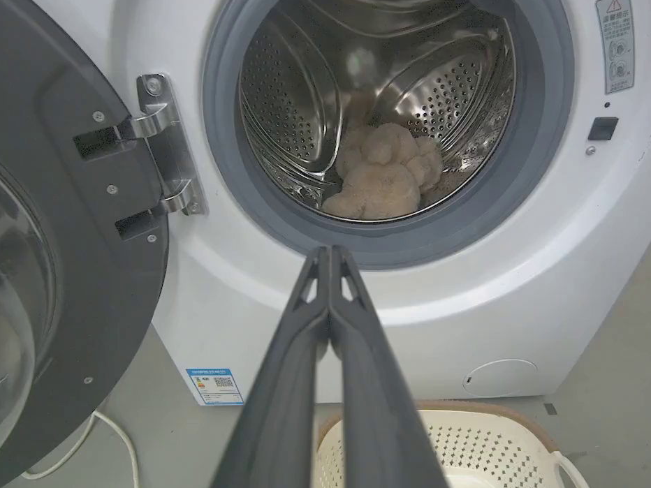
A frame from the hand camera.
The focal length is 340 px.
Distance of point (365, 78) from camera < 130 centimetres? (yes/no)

Yes.

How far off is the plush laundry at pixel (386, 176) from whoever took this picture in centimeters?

58.9 centimetres.

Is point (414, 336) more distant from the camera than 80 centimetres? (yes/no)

No.

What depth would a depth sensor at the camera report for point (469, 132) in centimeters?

66.5 centimetres.

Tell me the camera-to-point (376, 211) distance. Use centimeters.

59.0 centimetres.

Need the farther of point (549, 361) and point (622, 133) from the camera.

Point (549, 361).

